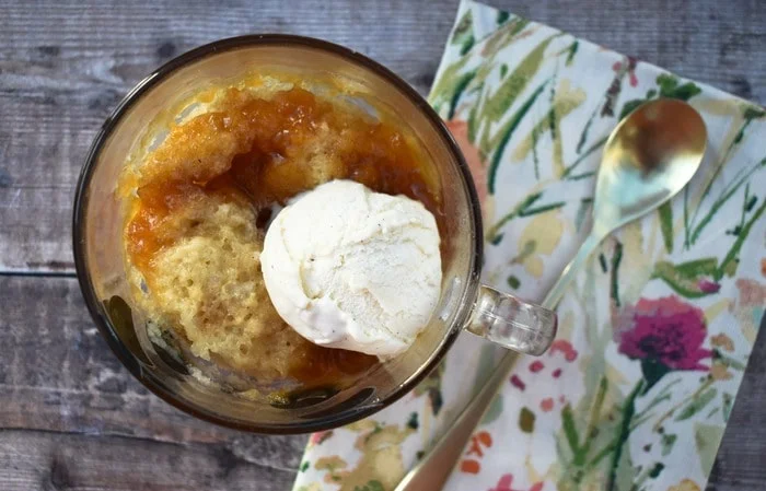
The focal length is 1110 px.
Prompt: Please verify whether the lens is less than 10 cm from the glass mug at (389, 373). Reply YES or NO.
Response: NO.

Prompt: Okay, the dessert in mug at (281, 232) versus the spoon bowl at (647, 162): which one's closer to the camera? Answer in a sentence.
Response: The dessert in mug is closer.

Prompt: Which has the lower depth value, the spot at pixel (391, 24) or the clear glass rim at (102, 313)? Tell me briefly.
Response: Should be the clear glass rim at (102, 313).

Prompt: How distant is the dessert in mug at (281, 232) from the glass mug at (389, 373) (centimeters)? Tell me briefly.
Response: Somewhere around 4.6 cm.

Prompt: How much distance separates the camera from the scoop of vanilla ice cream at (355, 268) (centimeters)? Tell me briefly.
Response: 26.6 cm or so.

